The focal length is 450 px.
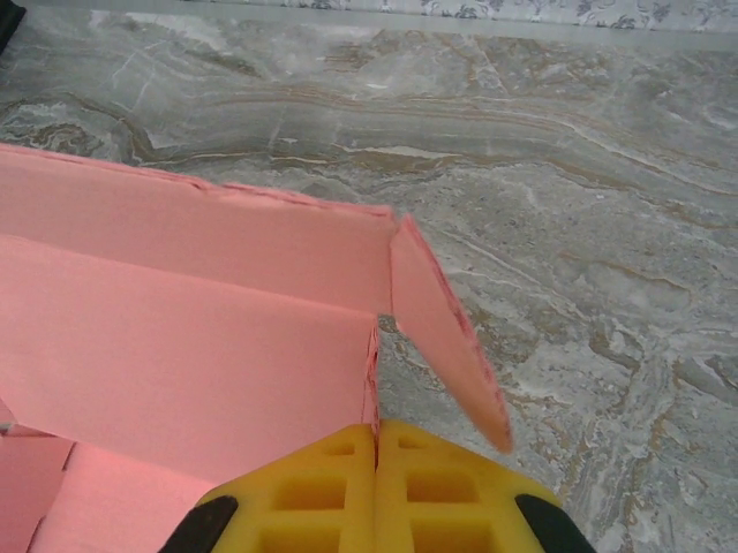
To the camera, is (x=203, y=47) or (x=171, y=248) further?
(x=203, y=47)

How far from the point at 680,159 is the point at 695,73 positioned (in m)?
0.073

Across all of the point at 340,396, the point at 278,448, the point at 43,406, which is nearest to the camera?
the point at 340,396

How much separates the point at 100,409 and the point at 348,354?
0.383ft

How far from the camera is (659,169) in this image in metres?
0.263

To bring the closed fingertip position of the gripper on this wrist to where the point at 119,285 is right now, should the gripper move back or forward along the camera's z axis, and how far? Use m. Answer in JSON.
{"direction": "forward", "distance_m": 0.027}

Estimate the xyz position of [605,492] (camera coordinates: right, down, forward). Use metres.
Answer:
(0.105, 0.096, 0.199)

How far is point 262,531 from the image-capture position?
58 mm

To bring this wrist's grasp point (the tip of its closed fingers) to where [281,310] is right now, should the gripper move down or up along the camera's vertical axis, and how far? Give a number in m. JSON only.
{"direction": "up", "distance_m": 0.027}

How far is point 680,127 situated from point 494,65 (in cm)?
12.3

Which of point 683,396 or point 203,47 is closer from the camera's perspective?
point 683,396

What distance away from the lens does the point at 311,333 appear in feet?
0.358

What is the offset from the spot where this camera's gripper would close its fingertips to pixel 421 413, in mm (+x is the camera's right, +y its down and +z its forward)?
(24, 30, 124)

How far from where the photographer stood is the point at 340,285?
3.72 inches

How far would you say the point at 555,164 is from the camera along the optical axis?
0.883 feet

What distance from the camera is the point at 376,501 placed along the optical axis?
0.205 ft

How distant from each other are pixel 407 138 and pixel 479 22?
0.423 feet

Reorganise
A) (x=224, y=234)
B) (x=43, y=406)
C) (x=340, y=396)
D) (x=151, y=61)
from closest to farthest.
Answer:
(x=224, y=234)
(x=340, y=396)
(x=43, y=406)
(x=151, y=61)

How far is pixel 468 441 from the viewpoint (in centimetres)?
21.2

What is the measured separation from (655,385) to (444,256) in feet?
0.397

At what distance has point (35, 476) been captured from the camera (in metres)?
0.199

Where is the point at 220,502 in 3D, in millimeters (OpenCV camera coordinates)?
(-21, 32, 63)

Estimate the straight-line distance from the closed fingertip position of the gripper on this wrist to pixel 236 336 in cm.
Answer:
4.8

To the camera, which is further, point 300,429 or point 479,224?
point 479,224

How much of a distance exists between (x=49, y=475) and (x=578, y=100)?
1.171ft

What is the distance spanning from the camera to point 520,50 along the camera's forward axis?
1.010 ft

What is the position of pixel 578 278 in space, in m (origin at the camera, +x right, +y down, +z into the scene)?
(0.111, 0.001, 0.240)
